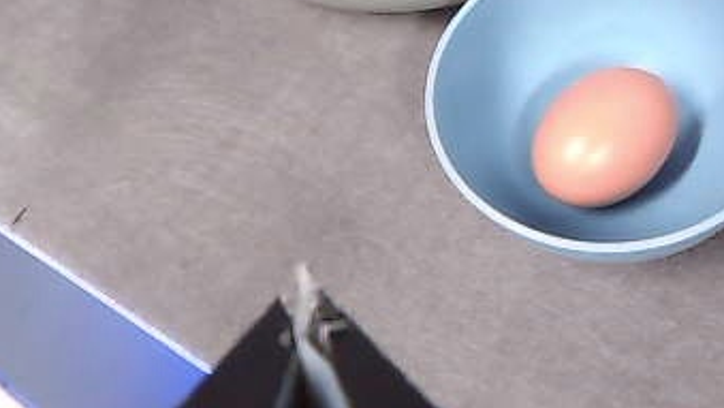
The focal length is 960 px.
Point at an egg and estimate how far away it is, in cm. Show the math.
Position in the image: (609, 131)
Opposite edges: (548, 194), (660, 82)
Apparent size = sqrt((660 - 548)**2 + (194 - 82)**2) = 158 px
True size ~ 5.5 cm
Depth = focal length * true size / apparent size = 960 * 5.5 / 158 = 33.4 cm
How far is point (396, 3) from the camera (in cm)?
39.6
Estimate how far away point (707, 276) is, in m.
0.337
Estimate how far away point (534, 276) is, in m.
0.356
